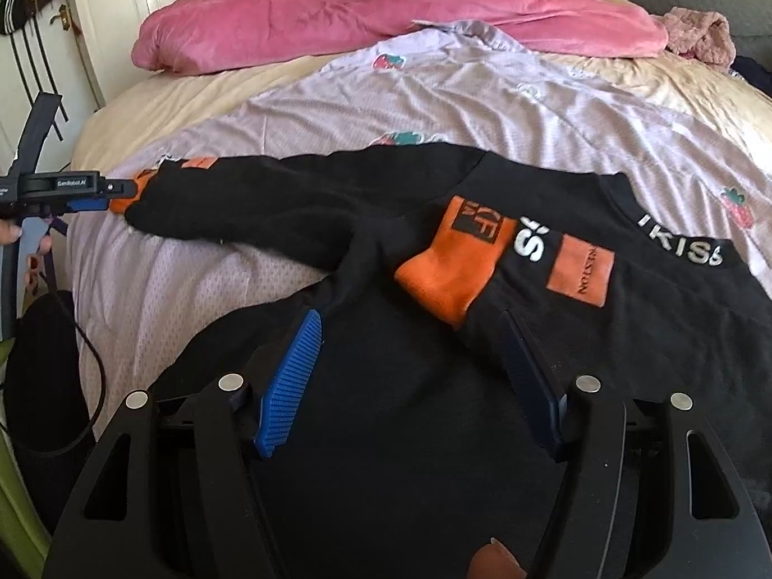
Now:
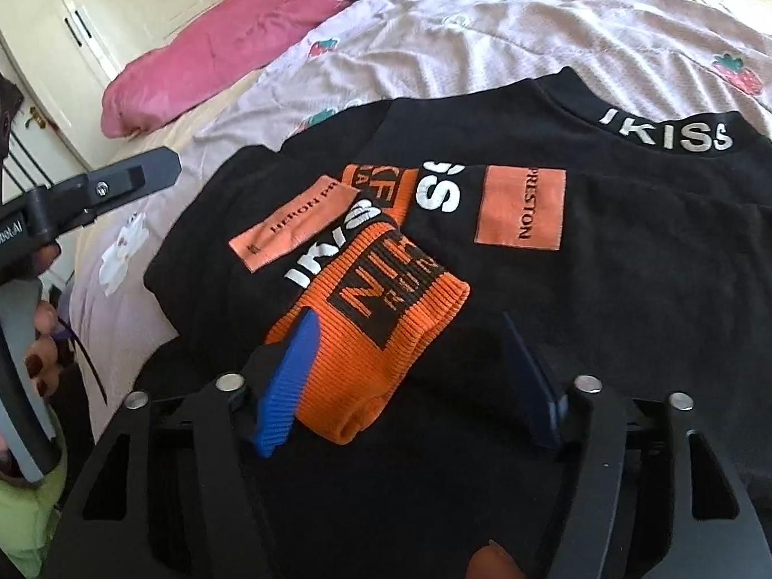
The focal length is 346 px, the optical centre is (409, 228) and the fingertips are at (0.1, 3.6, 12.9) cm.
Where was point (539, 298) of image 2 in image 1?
[588, 336]
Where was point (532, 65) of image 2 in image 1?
[590, 157]
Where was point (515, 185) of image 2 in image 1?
[580, 254]
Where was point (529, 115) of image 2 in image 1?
[590, 202]
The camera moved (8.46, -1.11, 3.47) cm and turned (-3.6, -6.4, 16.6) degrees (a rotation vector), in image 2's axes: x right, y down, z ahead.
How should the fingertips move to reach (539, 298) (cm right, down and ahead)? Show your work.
Match in image 1: (588, 336)
Lens distortion: too large to triangulate
Depth by eye ≈ 13.1 cm
Right of the camera ≈ 5.3 cm
Down from the camera ≈ 2.8 cm
From the fingertips = (right, down, depth) - fingertips = (5.3, 2.8, 13.1) - (0.1, 3.6, 12.9) = (5.2, -0.8, 0.2) cm
Between the fingers? no
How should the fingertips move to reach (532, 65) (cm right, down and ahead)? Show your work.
Match in image 1: (590, 157)
Lens distortion: too large to triangulate
Depth by eye ≈ 25.1 cm
Right of the camera ≈ 10.2 cm
Down from the camera ≈ -13.5 cm
From the fingertips = (right, down, depth) - fingertips = (10.2, -13.5, 25.1) - (0.1, 3.6, 12.9) = (10.1, -17.1, 12.2) cm
Between the fingers? no
